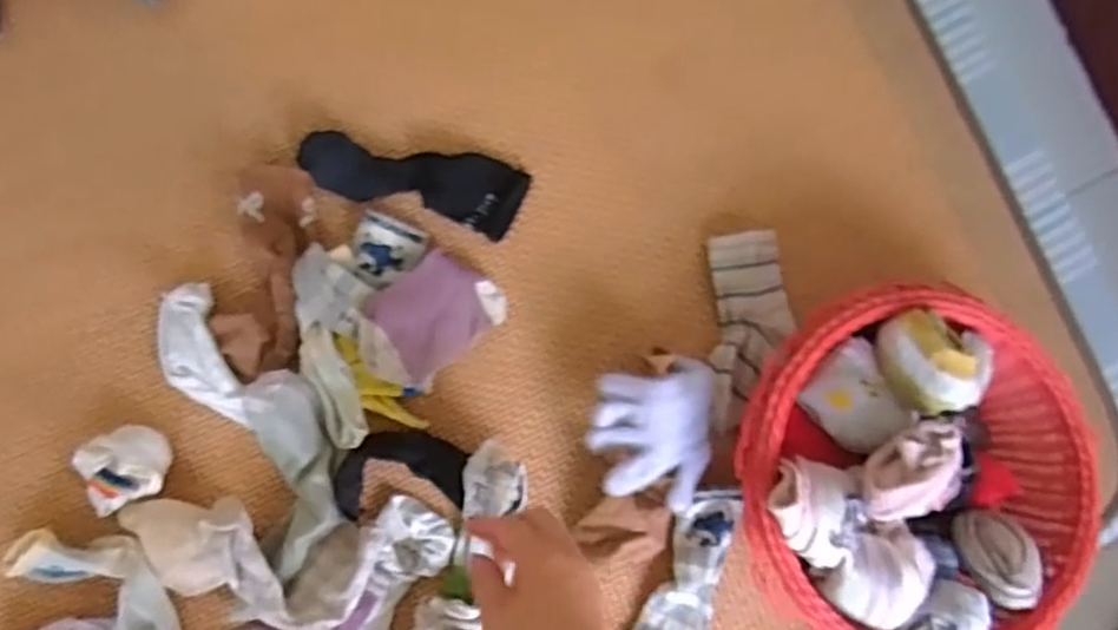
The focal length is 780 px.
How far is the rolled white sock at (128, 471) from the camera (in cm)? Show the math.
Edge pixels: (85, 486), (171, 447)
Actual size ≈ 7.3 cm
Size in the image = sqrt((171 - 85)^2 + (486 - 447)^2) = 94 px
Depth = focal length * actual size / size in the image = 780 * 7.3 / 94 = 60.6 cm
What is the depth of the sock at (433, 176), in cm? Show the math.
Edge pixels: (300, 143), (520, 207)
Actual size ≈ 18.8 cm
Size in the image = sqrt((520 - 300)^2 + (207 - 143)^2) = 229 px
Depth = focal length * actual size / size in the image = 780 * 18.8 / 229 = 64.0 cm
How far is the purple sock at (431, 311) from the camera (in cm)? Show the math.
Edge pixels: (372, 371), (481, 273)
Actual size ≈ 11.6 cm
Size in the image = sqrt((481 - 372)^2 + (371 - 273)^2) = 147 px
Depth = focal length * actual size / size in the image = 780 * 11.6 / 147 = 61.6 cm
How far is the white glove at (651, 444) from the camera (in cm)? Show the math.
Edge pixels: (678, 357), (678, 512)
Actual size ≈ 11.9 cm
Size in the image = 512 - 357 = 155 px
Depth = focal length * actual size / size in the image = 780 * 11.9 / 155 = 59.9 cm
